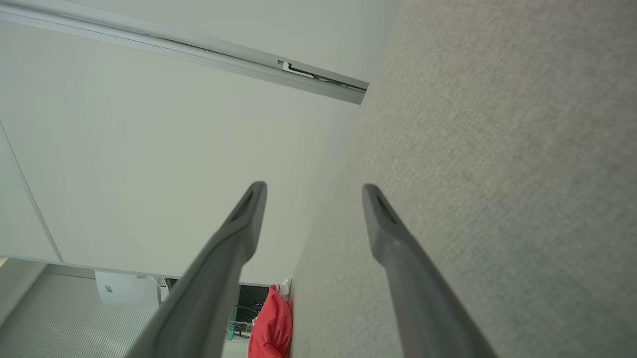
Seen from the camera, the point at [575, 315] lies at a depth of 0.09 meters.
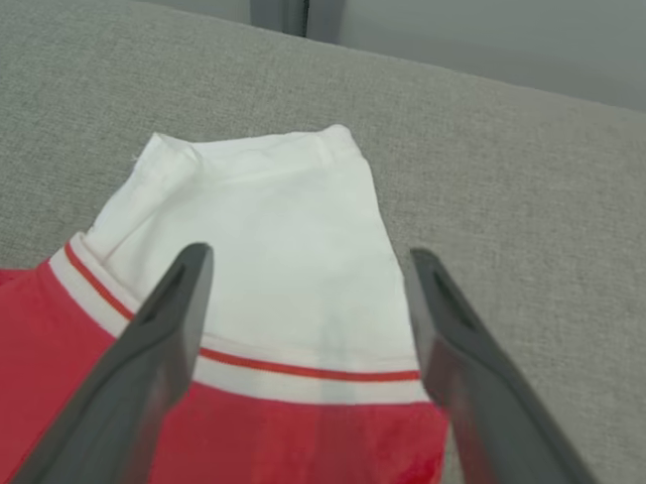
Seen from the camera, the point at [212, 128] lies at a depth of 0.23 meters.
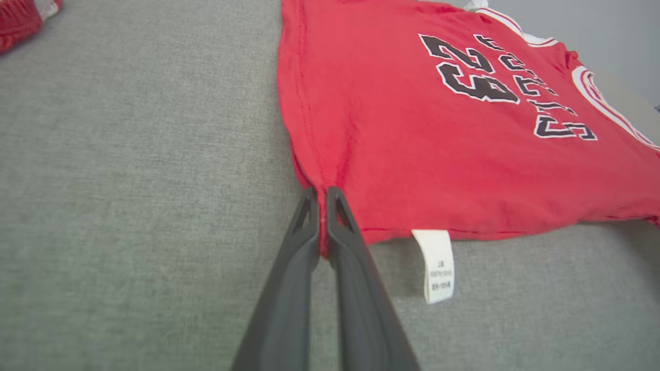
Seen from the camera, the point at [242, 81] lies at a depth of 0.16 meters.
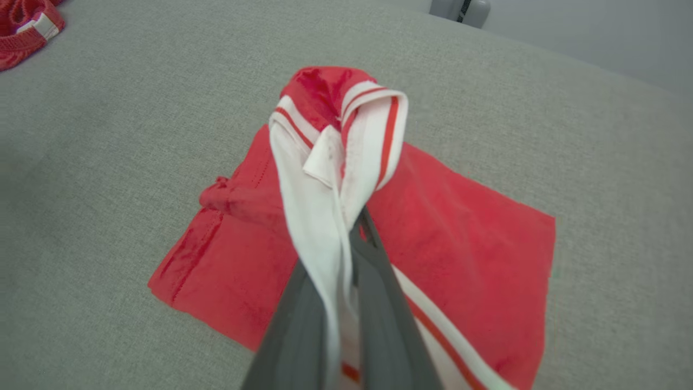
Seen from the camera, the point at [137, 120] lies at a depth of 0.23 meters.
